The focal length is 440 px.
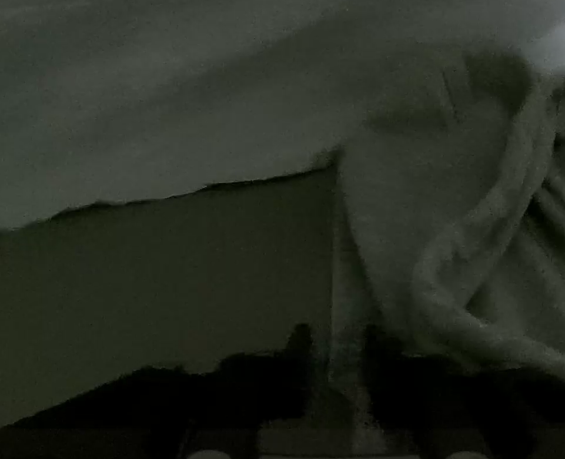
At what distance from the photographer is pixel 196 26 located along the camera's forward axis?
208 millimetres

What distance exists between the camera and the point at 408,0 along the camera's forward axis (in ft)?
0.71

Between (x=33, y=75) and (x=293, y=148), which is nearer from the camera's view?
(x=33, y=75)

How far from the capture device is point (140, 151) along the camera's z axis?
252 millimetres

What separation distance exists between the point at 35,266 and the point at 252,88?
7.03 inches

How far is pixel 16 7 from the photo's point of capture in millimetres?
169

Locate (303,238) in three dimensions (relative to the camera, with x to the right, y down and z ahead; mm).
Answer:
(12, 5, 256)

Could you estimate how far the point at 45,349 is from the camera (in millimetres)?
213

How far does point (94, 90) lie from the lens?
0.713 ft

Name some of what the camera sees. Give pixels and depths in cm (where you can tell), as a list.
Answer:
- crumpled grey-green towelling garment (545, 262)
- flat grey worktop (104, 286): 24.1 cm

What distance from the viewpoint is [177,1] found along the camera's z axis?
0.20 meters

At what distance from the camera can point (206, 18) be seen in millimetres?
205

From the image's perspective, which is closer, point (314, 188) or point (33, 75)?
point (33, 75)

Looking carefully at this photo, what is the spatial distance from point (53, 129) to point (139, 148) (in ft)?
0.18

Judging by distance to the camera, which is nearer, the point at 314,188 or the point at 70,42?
the point at 70,42

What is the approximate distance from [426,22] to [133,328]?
0.787 ft

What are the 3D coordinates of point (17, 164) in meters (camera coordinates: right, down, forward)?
(-0.164, -0.039, 0.232)

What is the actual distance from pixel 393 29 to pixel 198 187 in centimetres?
15.4
